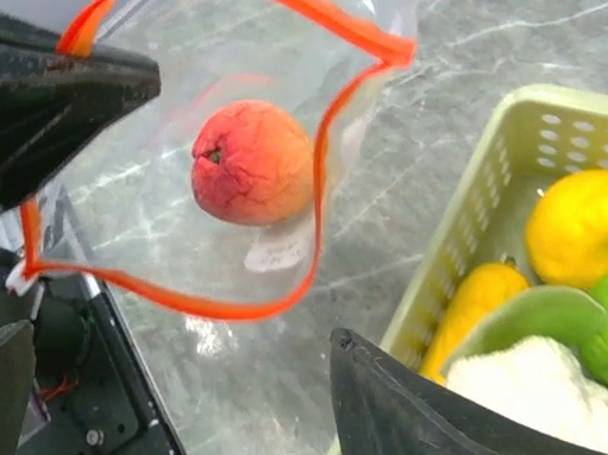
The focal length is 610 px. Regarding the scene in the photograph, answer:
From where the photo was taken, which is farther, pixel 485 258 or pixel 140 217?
pixel 140 217

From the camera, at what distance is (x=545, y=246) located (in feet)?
1.071

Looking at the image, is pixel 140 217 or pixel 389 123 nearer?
pixel 389 123

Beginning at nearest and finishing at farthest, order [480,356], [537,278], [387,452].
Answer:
[387,452] → [480,356] → [537,278]

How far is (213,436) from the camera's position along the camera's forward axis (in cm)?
40.3

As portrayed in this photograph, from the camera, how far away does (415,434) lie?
0.090m

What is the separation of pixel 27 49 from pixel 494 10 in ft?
1.107

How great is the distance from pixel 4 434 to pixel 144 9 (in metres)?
0.500

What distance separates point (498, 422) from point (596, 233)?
0.778 feet

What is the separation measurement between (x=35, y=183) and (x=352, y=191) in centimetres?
24.8

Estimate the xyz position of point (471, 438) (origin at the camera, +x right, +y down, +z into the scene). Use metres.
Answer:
(0.022, 0.028, 0.083)

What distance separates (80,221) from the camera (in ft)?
1.628

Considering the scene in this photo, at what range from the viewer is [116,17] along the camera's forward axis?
574 mm

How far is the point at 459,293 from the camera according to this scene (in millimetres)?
348

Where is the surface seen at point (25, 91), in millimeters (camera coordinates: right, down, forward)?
(-91, -45, 189)

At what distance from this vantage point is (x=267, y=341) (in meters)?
0.412

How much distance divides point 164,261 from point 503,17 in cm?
28.8

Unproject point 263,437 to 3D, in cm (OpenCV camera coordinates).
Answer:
(-2.7, 13.8, 39.2)

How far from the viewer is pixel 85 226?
0.492 meters

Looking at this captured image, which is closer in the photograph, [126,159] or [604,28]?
[604,28]

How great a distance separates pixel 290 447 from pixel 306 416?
0.022 metres

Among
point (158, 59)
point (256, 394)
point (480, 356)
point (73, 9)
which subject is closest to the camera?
point (480, 356)

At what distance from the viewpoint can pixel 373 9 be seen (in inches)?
18.35
